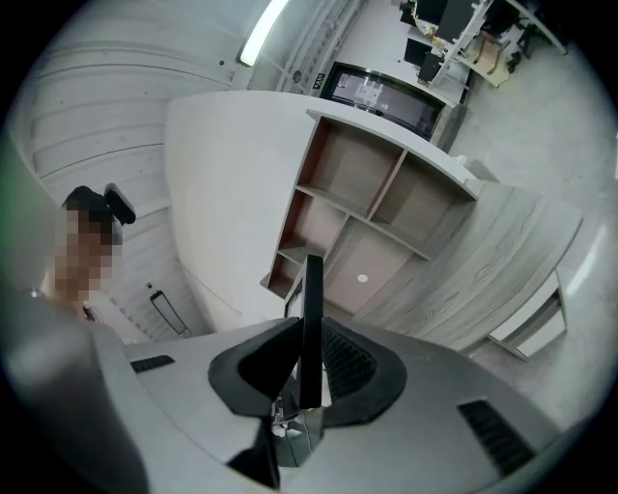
Q1. Please identify which of the spot at pixel (276,292) and the spot at pixel (203,271) is nearest the camera.
A1. The spot at pixel (276,292).

Q2. The spot at pixel (299,163) vs the spot at pixel (221,161): is the first one nearer the camera?
A2. Yep.

Q3. the spot at pixel (267,257) or the spot at pixel (323,136) nearer to camera
A3. The spot at pixel (323,136).

Q4. What depth would a depth sensor at the camera report for the spot at pixel (358,305)? (Unit: cm) No need to be exact.
A4. Roughly 83 cm.

